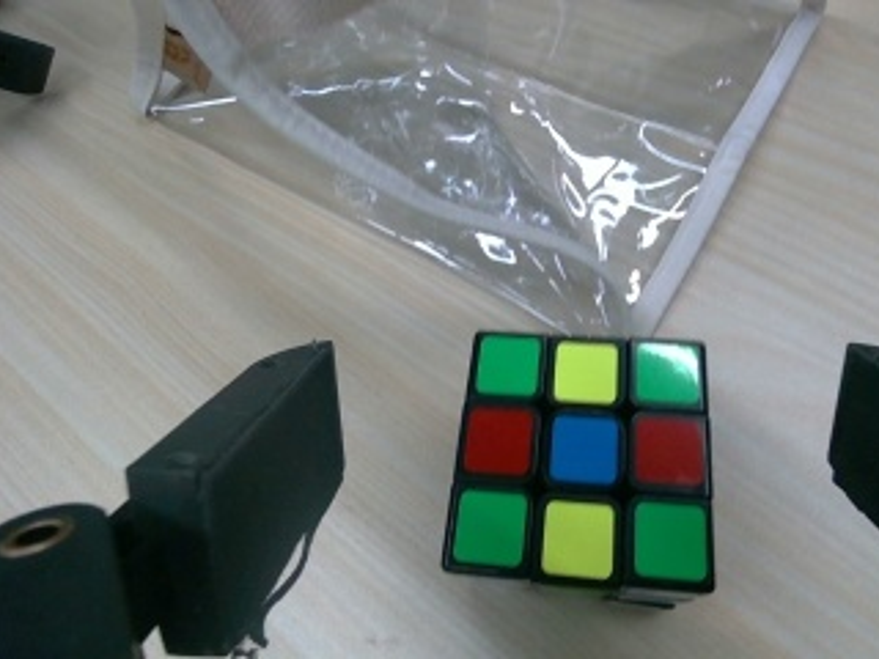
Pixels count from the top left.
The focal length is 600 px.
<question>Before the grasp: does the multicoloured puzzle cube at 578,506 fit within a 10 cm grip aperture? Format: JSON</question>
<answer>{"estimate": true}</answer>
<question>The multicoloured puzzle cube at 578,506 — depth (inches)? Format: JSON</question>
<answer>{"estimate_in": 5.0}</answer>
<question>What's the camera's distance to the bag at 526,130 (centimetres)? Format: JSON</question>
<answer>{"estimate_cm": 24.8}</answer>
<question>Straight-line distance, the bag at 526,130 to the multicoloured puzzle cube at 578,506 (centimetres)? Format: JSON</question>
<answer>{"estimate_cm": 17.2}</answer>
